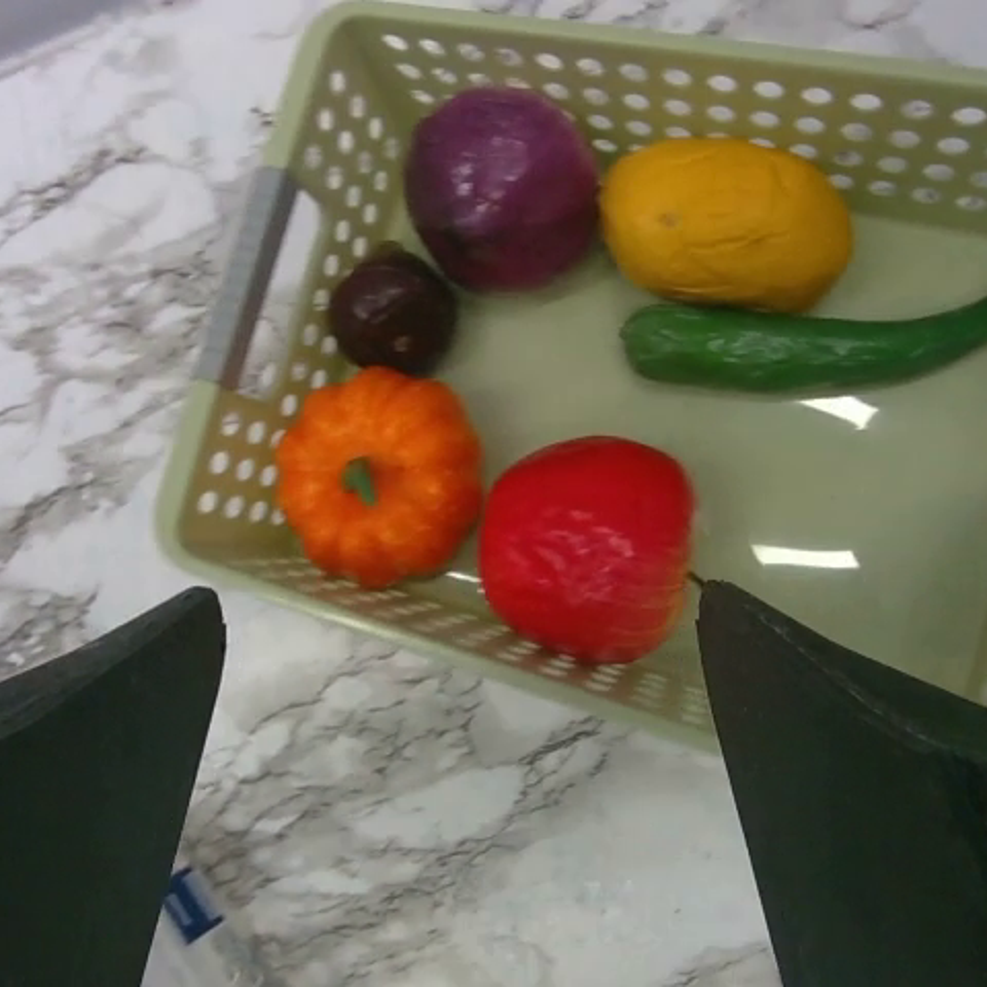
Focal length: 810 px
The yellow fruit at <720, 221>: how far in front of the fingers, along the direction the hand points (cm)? 15.7 cm
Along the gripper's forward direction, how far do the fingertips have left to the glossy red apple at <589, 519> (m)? 0.077 m
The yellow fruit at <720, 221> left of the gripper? no
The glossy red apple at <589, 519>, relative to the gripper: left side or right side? right
